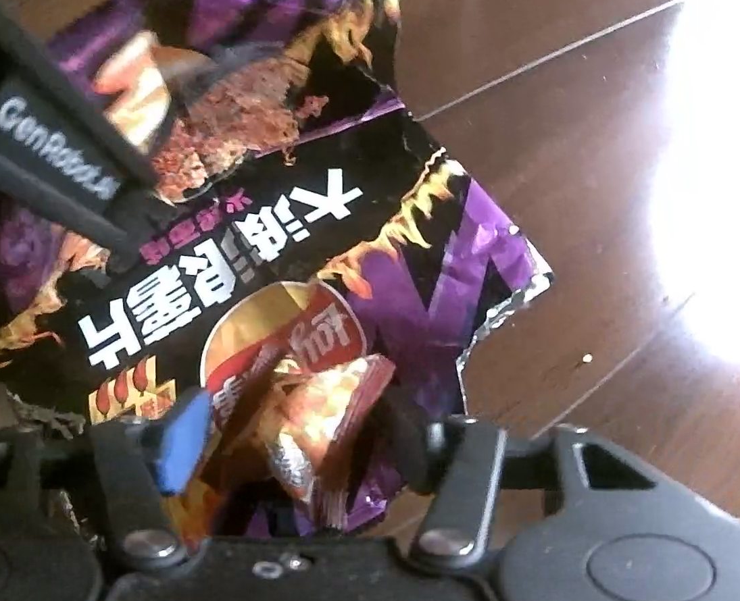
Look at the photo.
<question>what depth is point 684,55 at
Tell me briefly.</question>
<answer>0.28m, roughly.</answer>
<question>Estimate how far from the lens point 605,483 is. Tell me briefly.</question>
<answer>Approximately 0.08m.</answer>
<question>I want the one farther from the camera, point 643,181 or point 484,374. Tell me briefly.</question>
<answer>Point 643,181, by depth.</answer>
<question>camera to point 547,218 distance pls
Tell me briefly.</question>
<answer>0.23m or so.</answer>
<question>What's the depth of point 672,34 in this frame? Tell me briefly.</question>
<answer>0.29m from the camera.</answer>
